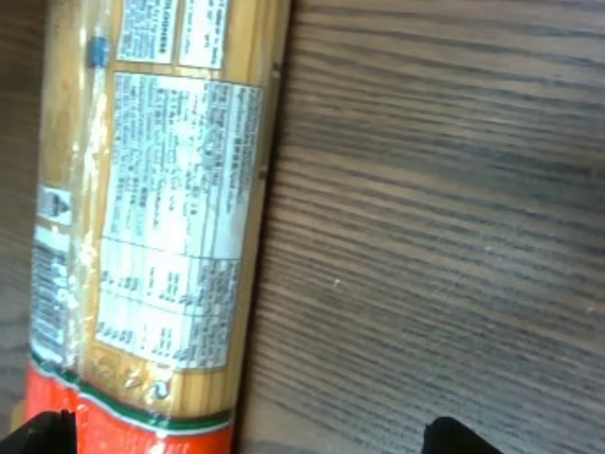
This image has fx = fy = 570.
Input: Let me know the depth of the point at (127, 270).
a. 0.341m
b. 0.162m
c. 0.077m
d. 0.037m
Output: b
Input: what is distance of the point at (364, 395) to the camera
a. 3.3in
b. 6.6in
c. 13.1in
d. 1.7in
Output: b
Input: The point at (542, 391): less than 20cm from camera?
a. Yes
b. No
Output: a
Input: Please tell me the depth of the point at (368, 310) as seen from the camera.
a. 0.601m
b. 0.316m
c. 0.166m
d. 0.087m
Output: c
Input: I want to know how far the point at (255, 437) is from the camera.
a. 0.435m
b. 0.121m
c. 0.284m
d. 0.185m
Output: d
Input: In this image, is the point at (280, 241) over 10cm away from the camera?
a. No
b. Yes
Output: b
